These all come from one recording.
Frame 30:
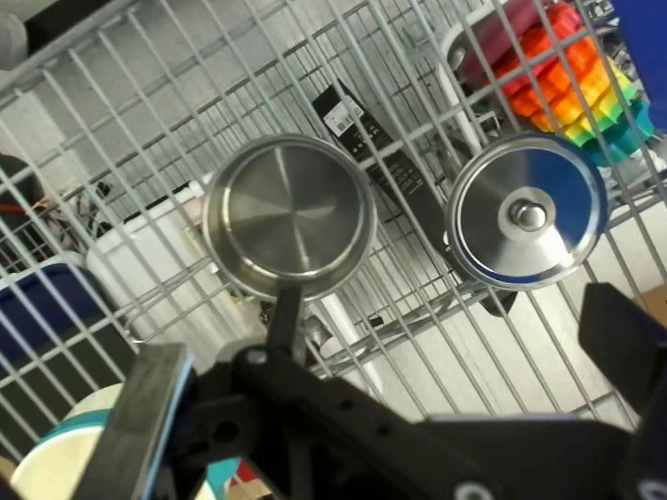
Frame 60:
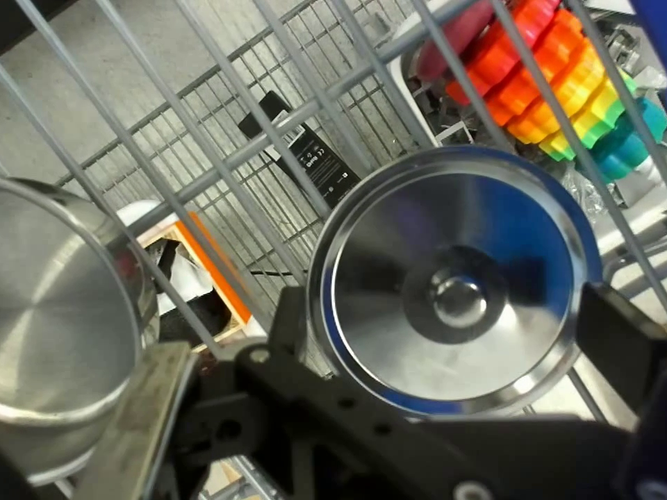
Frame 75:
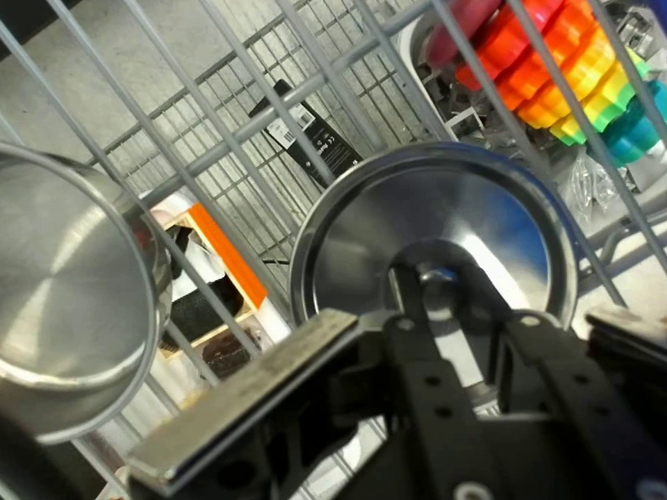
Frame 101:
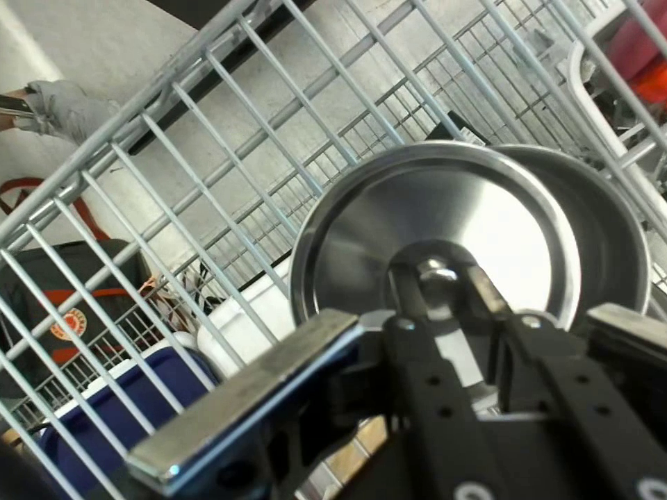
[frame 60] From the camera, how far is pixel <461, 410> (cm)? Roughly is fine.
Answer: 18
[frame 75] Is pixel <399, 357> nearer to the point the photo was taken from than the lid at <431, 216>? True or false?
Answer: True.
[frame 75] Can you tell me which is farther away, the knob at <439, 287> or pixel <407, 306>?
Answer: knob at <439, 287>
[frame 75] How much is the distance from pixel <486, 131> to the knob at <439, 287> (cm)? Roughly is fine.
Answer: 51
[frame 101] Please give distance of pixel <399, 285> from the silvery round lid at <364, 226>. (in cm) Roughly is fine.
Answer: 4
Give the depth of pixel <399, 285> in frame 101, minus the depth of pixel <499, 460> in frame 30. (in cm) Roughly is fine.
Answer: 7
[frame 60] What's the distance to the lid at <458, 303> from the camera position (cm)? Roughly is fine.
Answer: 18
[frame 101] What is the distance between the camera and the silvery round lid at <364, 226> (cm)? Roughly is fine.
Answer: 19
